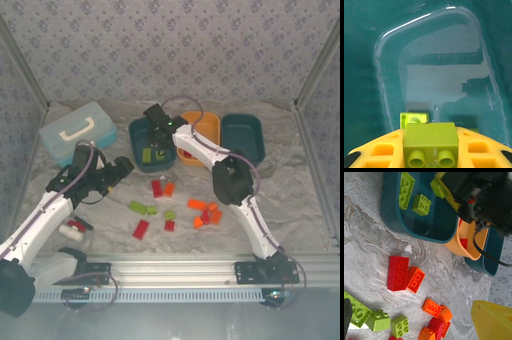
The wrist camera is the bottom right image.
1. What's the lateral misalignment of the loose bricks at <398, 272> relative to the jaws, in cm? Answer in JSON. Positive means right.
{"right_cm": -2.1}
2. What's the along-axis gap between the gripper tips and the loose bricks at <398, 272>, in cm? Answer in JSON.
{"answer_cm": 15.2}
